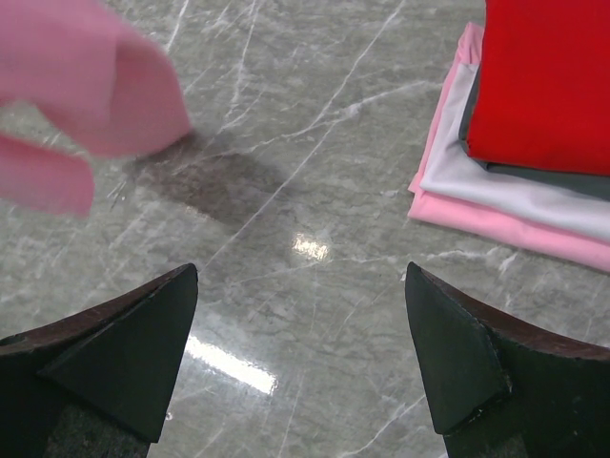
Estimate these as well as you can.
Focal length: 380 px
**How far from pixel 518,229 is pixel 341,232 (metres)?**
My estimate is 0.156 meters.

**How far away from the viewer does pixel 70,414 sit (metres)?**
Depth: 0.072 meters.

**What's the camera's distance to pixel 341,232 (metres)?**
It's 0.372 meters away.

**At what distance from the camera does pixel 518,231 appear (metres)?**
0.318 meters, roughly.

